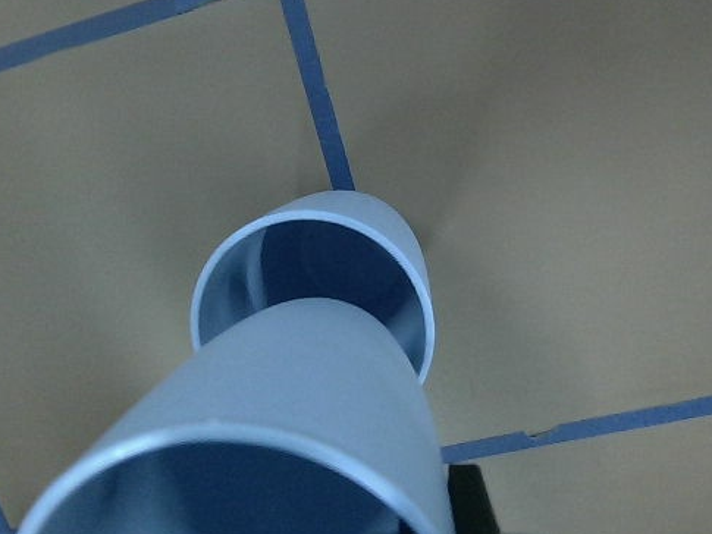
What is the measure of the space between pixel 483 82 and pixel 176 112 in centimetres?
13.5

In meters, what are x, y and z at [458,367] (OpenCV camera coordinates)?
(0.049, 0.048, 0.323)

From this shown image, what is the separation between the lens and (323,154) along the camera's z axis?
0.994 ft

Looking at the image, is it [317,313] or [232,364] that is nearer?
[232,364]

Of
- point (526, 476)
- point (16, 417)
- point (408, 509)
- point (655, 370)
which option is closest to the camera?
point (408, 509)

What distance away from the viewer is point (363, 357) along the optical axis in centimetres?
16.9

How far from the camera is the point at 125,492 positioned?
161 mm

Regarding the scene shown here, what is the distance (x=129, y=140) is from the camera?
0.313 metres

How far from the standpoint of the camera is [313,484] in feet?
0.653

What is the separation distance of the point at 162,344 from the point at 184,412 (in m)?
0.224

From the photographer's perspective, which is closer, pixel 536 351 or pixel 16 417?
pixel 536 351

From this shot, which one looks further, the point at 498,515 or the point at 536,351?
the point at 498,515

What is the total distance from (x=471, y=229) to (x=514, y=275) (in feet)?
0.094

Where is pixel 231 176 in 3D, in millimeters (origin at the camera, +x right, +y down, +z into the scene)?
(-56, -41, 312)

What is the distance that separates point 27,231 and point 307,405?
256mm

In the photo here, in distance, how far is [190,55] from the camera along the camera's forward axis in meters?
0.299

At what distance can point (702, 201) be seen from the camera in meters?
0.286

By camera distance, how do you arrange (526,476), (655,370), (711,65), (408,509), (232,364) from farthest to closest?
(526,476), (655,370), (711,65), (232,364), (408,509)

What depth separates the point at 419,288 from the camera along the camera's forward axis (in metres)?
0.223

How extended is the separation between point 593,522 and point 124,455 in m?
0.283

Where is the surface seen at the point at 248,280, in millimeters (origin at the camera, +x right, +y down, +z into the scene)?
(-41, 5, 264)

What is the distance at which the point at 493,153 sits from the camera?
0.959 feet
